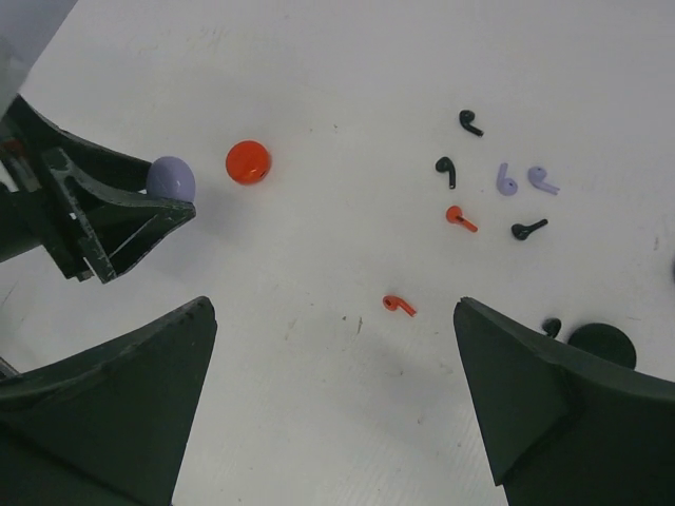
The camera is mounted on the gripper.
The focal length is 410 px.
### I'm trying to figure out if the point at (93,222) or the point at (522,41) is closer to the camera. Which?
Looks like the point at (93,222).

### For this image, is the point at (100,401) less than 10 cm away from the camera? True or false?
True.

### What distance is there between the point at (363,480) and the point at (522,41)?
The distance is about 45.5 cm.

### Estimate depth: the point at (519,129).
Somewhere near 39.9 cm.

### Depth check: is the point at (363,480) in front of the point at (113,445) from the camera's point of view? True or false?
False.

